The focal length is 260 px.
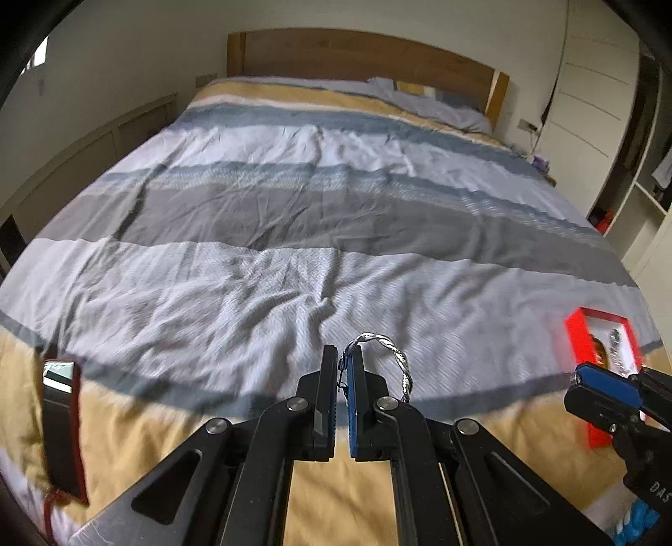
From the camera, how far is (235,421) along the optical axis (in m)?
0.168

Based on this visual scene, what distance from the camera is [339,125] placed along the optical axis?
744 mm

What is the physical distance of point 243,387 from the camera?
0.617 ft

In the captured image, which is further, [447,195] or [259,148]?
[259,148]

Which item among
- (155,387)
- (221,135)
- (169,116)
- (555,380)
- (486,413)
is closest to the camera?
(155,387)

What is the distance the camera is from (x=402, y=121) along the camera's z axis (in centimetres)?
92.8

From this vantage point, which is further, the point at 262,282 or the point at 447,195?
the point at 447,195

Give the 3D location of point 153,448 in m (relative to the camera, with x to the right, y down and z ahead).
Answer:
(-0.151, 0.130, 0.135)

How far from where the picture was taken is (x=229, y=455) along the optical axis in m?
0.060

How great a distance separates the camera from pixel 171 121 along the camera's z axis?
126.7 cm

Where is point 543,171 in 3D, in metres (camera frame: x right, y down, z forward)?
(1.483, -0.847, 1.327)

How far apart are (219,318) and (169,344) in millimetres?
56

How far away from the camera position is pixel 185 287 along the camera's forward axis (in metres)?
0.243

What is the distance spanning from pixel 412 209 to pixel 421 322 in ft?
0.731

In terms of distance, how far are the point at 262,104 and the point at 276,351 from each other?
1.102m

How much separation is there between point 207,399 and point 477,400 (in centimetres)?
23.7

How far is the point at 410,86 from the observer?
1.174 metres

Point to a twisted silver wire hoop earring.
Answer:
[388,351]
